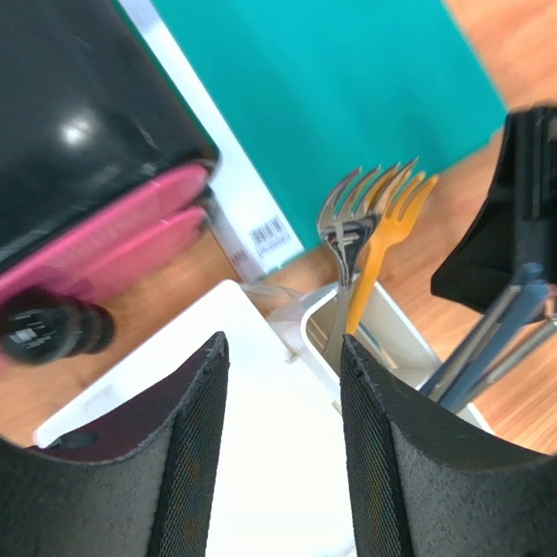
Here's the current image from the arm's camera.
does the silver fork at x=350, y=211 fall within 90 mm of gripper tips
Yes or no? Yes.
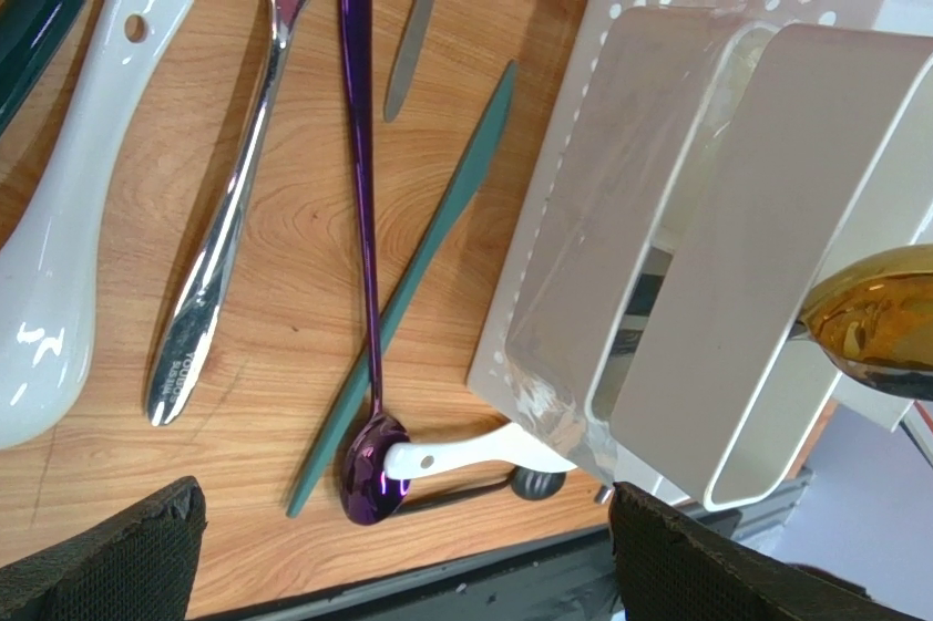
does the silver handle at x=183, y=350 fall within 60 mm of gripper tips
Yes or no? No.
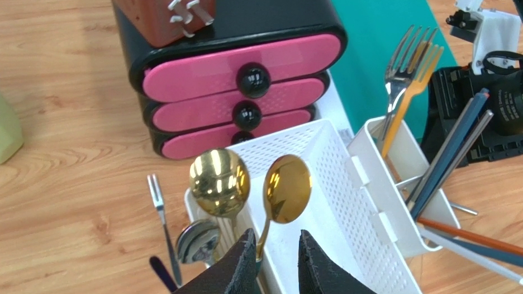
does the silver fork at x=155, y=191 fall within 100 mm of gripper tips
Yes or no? No.
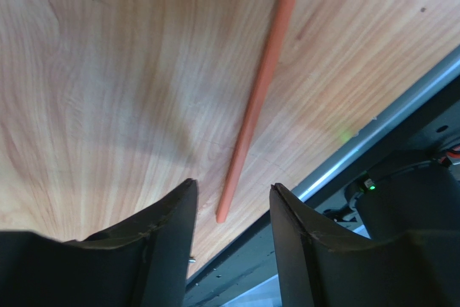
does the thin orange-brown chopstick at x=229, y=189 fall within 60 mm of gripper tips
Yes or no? Yes.
